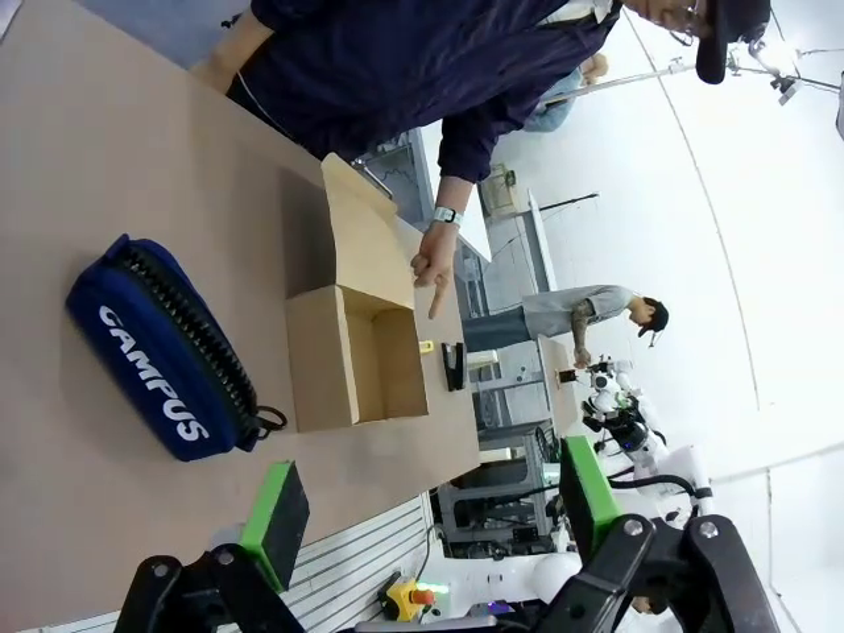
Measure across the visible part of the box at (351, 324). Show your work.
Actual size ≈ 41.5 cm
Opposite edges: (331, 155), (363, 423)
Size in the image = √((363 − 331)² + (423 − 155)²) = 270 px
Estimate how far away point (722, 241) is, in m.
3.68
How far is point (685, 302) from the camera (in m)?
3.83
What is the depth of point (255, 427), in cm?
41.0
